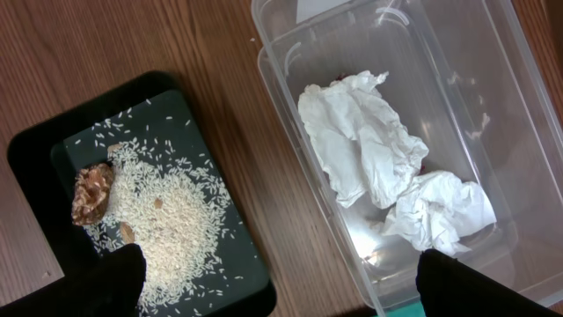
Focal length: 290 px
[INFO] the black tray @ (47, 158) left/right of gripper: Left.
[INFO] depth reading for the black tray: 313 millimetres.
